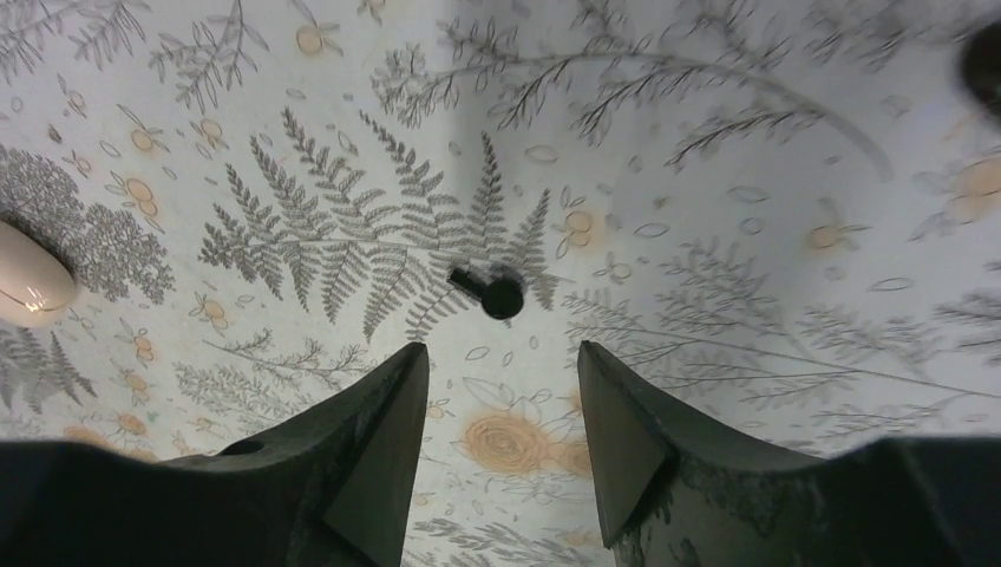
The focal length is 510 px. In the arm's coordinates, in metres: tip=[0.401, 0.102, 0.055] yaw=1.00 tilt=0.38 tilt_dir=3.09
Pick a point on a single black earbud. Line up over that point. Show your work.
Single black earbud: at (494, 294)
Spot straight below the gripper: (530, 268)
Error right in the image ~ -0.012 m
Error up in the image ~ -0.007 m
Image right, in the arm's axes = (cos(yaw), sin(yaw)) = (cos(1.00), sin(1.00)) = (0.540, 0.841)
Image up, in the arm's axes = (-sin(yaw), cos(yaw)) = (-0.841, 0.540)
Move = error right * image right + error up * image up = -0.012 * (0.540, 0.841) + (-0.007) * (-0.841, 0.540) = (-0.001, -0.014) m
Goal = tip + move = (0.401, 0.102) + (-0.001, -0.014) = (0.400, 0.088) m
Distance to move = sqrt((-0.001)**2 + (-0.014)**2) = 0.014 m
Lined up already (within 0.02 m)? 0.014 < 0.02, so yes
